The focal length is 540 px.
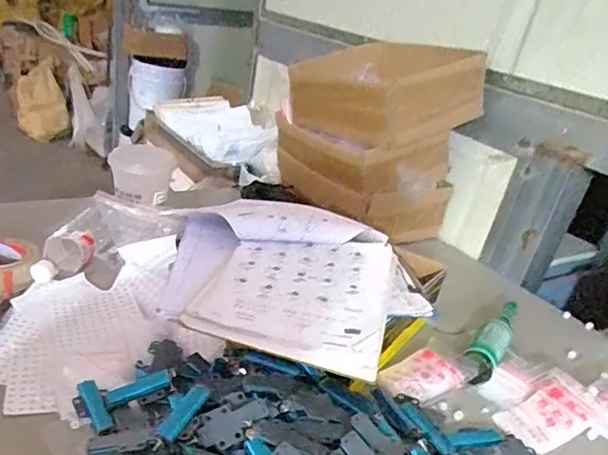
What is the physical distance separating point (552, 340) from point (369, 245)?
0.36 metres

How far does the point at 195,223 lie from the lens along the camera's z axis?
2.758 feet

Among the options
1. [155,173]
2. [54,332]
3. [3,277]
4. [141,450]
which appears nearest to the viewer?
[141,450]

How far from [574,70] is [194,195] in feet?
2.65

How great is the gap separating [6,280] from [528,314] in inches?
34.61

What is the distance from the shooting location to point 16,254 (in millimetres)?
849

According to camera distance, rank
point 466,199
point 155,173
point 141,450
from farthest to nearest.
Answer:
1. point 466,199
2. point 155,173
3. point 141,450

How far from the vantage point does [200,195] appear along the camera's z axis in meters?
1.32

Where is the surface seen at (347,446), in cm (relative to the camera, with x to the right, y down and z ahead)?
(4.4, 22.2, 53.7)

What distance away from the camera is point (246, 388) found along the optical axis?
1.984 ft

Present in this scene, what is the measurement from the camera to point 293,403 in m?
0.59

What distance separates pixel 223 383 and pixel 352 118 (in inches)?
24.72

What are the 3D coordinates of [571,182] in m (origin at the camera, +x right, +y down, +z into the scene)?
(0.470, -0.076, 1.034)

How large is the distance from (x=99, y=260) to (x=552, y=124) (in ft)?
2.77

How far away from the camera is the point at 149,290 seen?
780 mm

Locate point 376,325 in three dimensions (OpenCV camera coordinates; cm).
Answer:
(8.5, 11.7, 64.5)

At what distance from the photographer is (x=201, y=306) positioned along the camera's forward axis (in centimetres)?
62.1

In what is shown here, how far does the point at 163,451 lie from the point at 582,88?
35.89 inches

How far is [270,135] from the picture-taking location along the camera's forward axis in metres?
1.54

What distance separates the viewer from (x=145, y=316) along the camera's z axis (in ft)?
2.44

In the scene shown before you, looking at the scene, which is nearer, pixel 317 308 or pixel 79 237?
pixel 317 308

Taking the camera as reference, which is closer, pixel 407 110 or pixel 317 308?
pixel 317 308

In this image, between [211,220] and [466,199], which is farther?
[466,199]
